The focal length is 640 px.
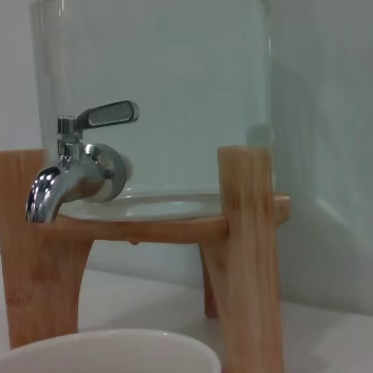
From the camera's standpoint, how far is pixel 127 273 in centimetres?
67.4

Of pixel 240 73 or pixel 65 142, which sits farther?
pixel 240 73

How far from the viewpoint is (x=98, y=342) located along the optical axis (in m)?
0.24

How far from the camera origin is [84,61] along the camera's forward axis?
0.37m

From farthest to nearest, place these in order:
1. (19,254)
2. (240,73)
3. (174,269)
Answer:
(174,269), (19,254), (240,73)

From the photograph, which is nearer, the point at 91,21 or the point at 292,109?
the point at 91,21

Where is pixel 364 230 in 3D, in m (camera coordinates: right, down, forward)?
(0.138, 0.035, 0.488)

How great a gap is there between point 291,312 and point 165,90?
0.24m

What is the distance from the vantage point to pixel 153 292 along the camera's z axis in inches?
23.80

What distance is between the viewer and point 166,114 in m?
0.37

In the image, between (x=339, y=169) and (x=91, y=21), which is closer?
(x=91, y=21)

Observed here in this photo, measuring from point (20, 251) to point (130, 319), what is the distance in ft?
0.42

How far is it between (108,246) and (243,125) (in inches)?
13.64

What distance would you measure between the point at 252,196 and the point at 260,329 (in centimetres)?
7.7

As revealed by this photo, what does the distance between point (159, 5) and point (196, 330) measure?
24.9cm

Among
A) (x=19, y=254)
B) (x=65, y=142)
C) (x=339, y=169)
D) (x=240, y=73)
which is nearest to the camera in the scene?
(x=65, y=142)

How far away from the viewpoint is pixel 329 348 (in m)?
0.44

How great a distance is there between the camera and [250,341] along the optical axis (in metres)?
0.37

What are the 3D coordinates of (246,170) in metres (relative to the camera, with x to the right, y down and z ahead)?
(0.033, -0.009, 0.345)

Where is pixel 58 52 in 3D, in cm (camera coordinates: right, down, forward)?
(-7.4, -7.8, 38.2)

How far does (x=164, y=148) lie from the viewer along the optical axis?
1.236 ft

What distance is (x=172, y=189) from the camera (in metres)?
0.38

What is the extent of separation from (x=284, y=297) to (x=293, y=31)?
0.22 meters
